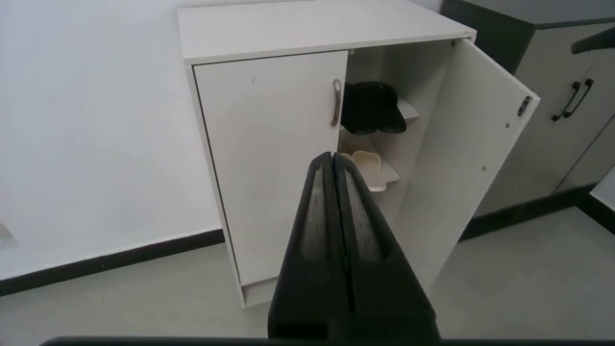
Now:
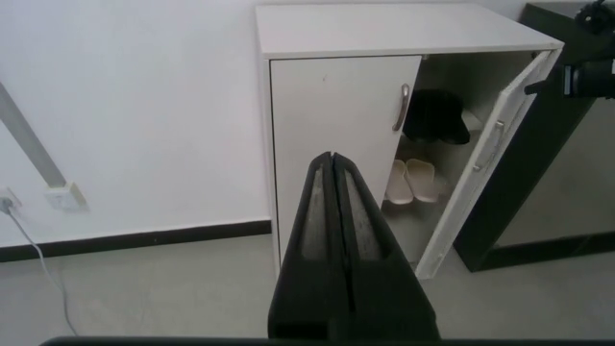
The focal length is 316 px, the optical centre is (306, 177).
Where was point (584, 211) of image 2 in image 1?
[516, 183]
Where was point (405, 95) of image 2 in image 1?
[338, 90]
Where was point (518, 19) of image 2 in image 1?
[438, 10]
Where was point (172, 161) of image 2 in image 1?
[109, 180]
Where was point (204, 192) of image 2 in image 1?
[150, 208]
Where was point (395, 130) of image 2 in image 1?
[333, 125]
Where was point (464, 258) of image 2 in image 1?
hidden
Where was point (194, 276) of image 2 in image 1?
[150, 297]
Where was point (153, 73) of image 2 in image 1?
[73, 87]
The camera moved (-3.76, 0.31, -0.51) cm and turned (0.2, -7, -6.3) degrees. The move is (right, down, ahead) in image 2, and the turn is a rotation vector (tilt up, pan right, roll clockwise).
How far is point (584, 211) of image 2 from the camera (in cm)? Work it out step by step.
In image 1: (516, 183)
Lens distortion: small
With the camera's turn undone = (516, 183) rotated by (-0.2, 7, 6.3) degrees = (575, 212)
Shift in x = 575 − 584 = -9 px, too small to triangulate
Depth by eye ≈ 109.7 cm
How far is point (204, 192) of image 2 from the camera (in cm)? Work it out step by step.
In image 1: (150, 208)
Lens distortion: small
With the camera's turn undone = (150, 208) rotated by (-0.2, 7, 6.3) degrees = (193, 193)
Shift in x = 193 − 204 = -11 px
Pixels from centre = 193 − 306 = -113 px
Depth = (focal length × move right − pixels from centre × move ahead) ÷ shift = (316 × (-3.76) − (-113) × (-0.51)) ÷ (-11) = (-1188.16 − 57.63) ÷ (-11) = -1245.79 ÷ (-11) = 113.3 cm
